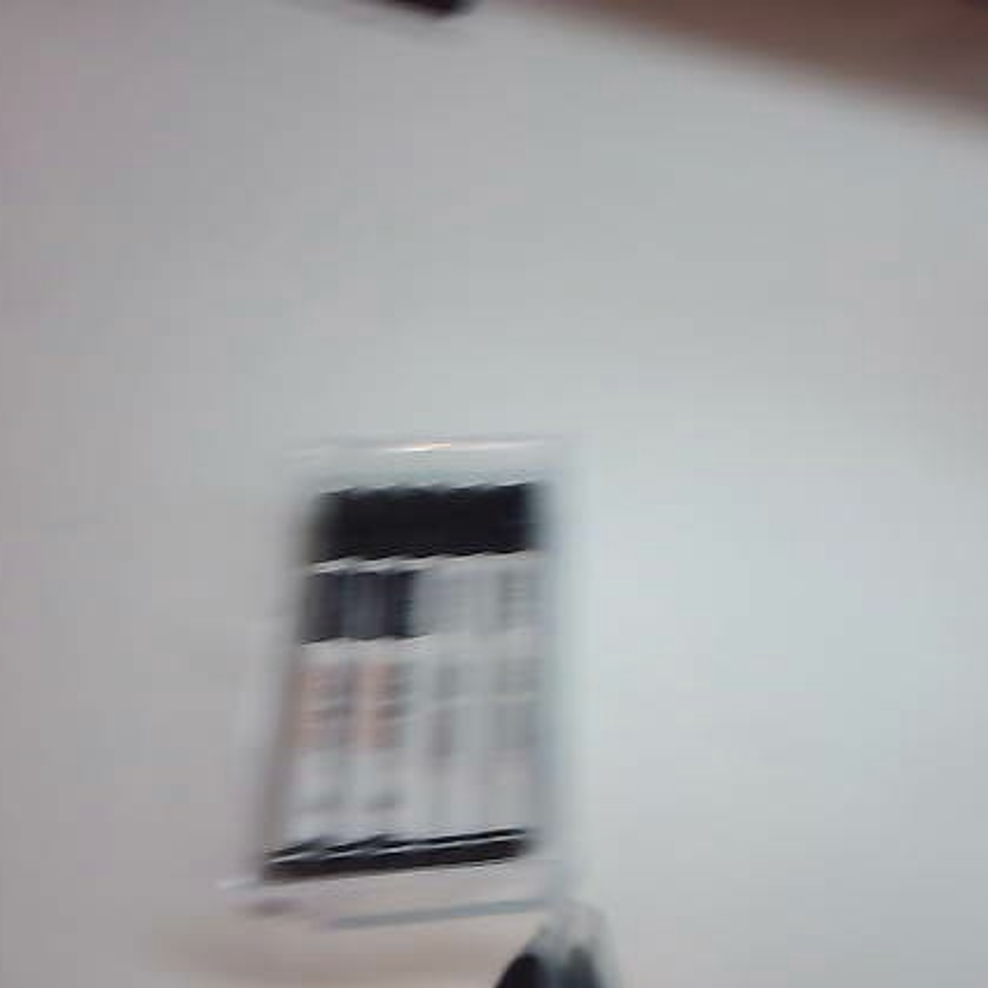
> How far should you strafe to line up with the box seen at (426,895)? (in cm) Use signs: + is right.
-6.8
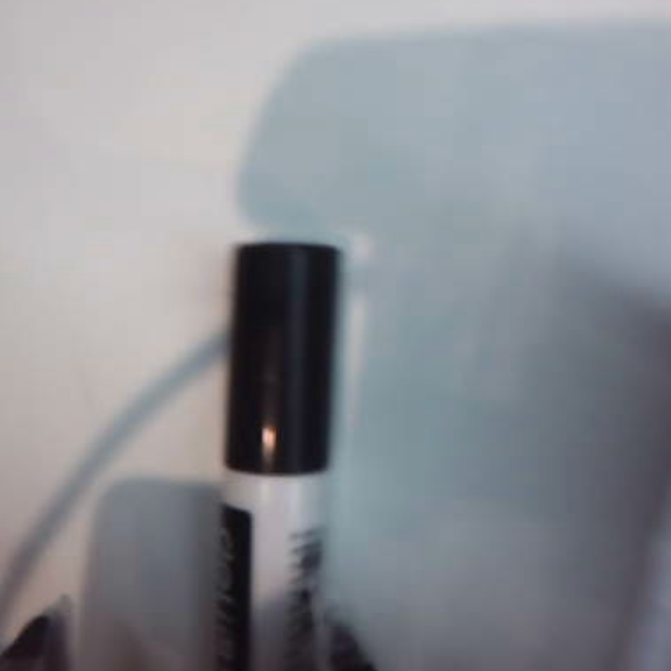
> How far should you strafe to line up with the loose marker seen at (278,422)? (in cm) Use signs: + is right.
1.0
